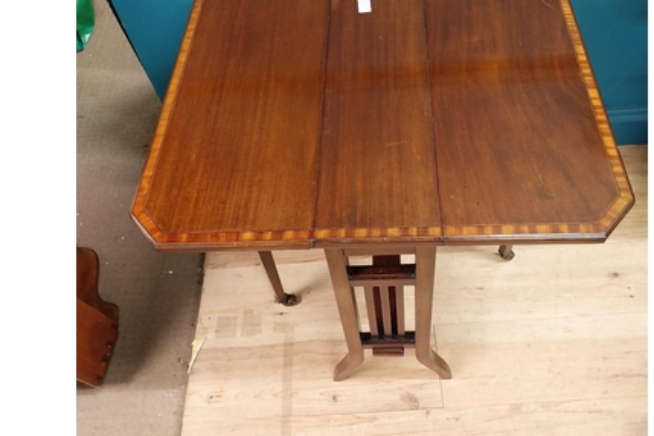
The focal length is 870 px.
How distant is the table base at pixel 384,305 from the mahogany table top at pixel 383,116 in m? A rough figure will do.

roughly 0.4 metres

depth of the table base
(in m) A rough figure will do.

roughly 1.7 metres

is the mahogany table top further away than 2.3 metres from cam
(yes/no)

no

